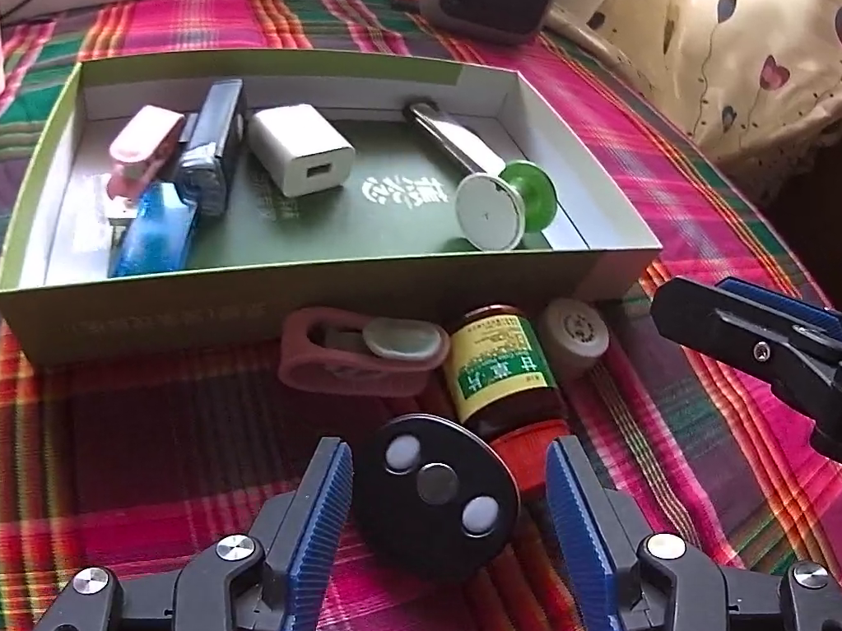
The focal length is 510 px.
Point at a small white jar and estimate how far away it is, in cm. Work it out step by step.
Pixel: (573, 327)
Edge pixels: (558, 298), (589, 369)
Apparent size = √((589 − 558)² + (369 − 298)²) = 77 px
Real size ≈ 2.8 cm
Distance = focal length × real size ÷ apparent size = 510 × 2.8 ÷ 77 = 18.5 cm
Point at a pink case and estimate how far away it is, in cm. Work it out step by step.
Pixel: (355, 352)
Edge pixels: (280, 345), (440, 364)
Apparent size = √((440 − 280)² + (364 − 345)²) = 161 px
Real size ≈ 4.7 cm
Distance = focal length × real size ÷ apparent size = 510 × 4.7 ÷ 161 = 14.9 cm
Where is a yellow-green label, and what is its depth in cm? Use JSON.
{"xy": [503, 366], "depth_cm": 14.4}
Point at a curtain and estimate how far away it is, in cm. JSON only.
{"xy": [777, 5], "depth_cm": 46.0}
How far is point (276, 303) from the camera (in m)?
0.142
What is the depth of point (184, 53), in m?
0.193
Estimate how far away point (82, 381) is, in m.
0.126
